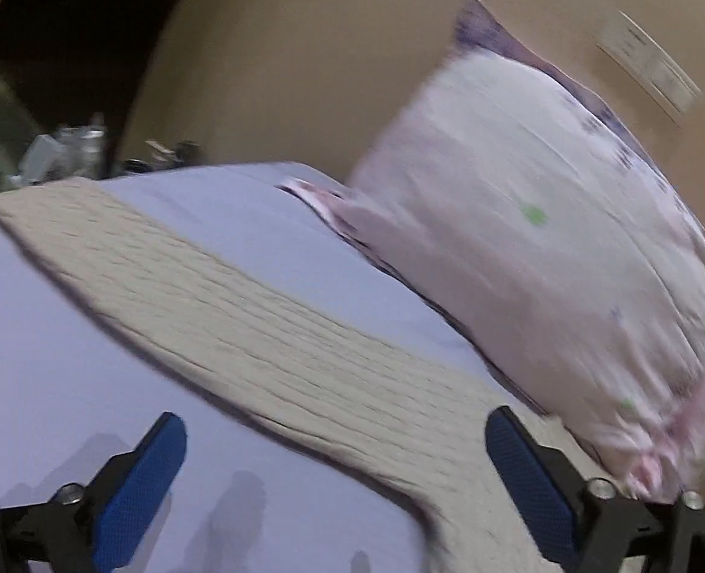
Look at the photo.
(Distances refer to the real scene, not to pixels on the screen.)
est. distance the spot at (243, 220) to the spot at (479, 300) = 216 mm
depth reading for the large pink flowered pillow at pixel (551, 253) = 312 mm
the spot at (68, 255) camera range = 160 mm
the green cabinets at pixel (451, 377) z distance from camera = no green cabinets in view
